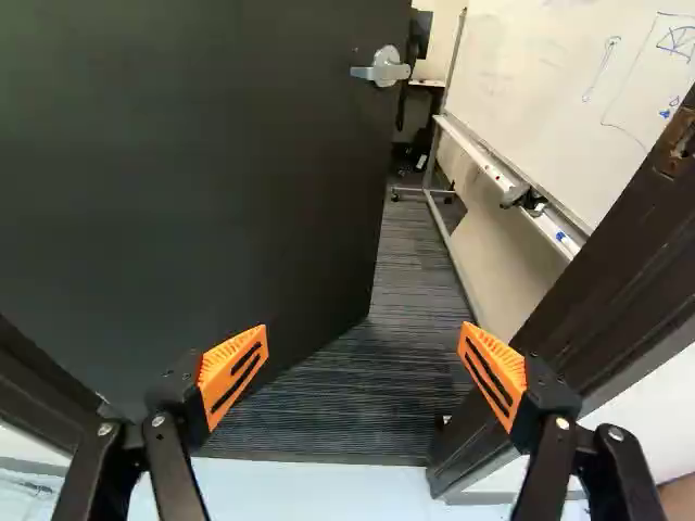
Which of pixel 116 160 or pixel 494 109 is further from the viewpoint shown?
pixel 494 109

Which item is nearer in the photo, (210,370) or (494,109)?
(210,370)

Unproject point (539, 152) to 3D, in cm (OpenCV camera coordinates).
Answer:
(61.1, -40.3, 86.0)

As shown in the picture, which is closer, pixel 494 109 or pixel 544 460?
pixel 544 460

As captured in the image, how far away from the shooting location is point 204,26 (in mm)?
382

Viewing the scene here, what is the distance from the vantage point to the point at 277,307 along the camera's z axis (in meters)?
0.832

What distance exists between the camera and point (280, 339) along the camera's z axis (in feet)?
3.060

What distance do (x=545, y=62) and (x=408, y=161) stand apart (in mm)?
2314

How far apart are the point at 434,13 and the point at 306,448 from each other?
3.652 meters

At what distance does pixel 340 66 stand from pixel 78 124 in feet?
1.534

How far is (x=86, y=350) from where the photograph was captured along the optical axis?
1.714 feet

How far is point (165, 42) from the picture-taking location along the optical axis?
0.364m

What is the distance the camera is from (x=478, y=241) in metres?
1.449

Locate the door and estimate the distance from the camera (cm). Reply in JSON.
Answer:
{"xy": [196, 163], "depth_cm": 47.4}

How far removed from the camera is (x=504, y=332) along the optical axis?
1.117 meters

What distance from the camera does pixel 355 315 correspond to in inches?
47.72

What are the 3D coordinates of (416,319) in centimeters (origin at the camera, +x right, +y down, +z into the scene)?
(29.8, 23.9, 130.4)

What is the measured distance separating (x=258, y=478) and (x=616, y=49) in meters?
1.541

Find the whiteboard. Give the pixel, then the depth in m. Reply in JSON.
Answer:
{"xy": [533, 65], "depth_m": 0.898}
